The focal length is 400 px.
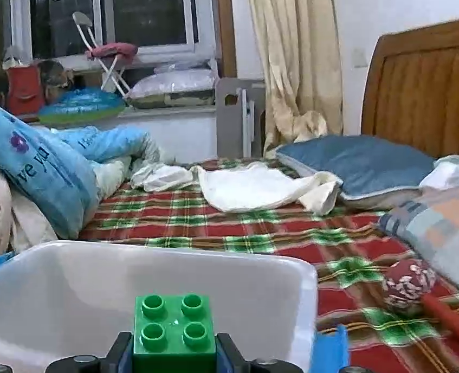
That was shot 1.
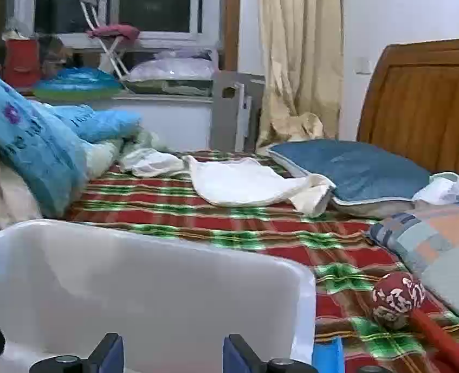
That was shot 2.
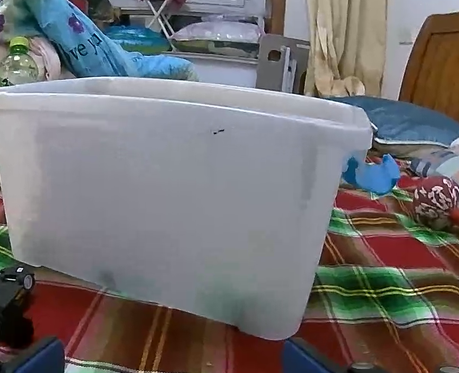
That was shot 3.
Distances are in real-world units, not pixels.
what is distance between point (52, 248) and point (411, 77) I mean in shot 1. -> about 1.366 m
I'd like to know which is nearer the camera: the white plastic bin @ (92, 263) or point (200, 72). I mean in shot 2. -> the white plastic bin @ (92, 263)
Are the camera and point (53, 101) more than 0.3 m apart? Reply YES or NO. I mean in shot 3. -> NO
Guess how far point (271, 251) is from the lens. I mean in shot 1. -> about 0.731 m
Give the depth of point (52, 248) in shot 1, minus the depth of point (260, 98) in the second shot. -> -1.803 m
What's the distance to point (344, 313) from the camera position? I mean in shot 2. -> about 0.512 m
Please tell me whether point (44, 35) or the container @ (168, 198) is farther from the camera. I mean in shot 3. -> point (44, 35)
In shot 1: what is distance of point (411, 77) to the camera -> about 1.340 m
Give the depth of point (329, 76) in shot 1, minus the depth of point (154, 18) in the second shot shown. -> -0.505 m
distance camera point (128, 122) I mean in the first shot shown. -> about 2.237 m
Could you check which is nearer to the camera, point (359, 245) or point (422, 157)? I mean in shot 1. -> point (359, 245)
